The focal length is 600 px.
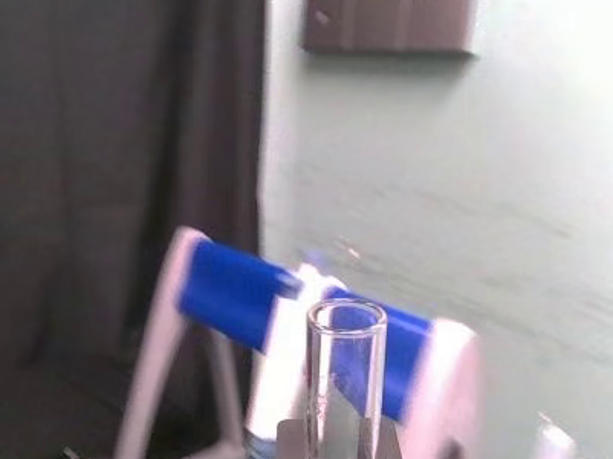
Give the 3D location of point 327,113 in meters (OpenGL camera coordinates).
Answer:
(0.031, 0.170, -0.898)

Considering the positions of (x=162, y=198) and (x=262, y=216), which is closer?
(x=162, y=198)

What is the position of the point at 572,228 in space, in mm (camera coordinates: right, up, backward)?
(306, 1, -699)

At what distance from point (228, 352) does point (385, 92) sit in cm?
41.6

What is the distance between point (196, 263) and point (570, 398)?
0.491 metres

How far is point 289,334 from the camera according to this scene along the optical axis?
428 mm

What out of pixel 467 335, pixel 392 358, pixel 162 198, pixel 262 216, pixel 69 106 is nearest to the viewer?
pixel 467 335

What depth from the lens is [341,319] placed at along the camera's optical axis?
0.444 ft

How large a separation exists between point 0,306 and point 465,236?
24.20 inches

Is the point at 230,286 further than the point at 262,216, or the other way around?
the point at 262,216

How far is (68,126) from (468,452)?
2.032 ft

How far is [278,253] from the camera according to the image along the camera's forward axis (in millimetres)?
1009

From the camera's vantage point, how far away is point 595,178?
0.676 m

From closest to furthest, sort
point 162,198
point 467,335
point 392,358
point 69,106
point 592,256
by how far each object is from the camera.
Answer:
point 467,335 < point 392,358 < point 592,256 < point 69,106 < point 162,198

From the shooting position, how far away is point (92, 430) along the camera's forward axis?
68.9 centimetres

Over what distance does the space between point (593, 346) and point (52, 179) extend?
2.290 feet

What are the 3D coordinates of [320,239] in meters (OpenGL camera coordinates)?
(0.021, -0.016, -0.944)

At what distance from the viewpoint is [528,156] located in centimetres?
72.1

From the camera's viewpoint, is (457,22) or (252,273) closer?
(252,273)

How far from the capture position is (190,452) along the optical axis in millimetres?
686

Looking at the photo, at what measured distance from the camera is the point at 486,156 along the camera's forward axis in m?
0.753

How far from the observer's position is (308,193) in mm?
945

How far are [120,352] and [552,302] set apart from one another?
60.8cm
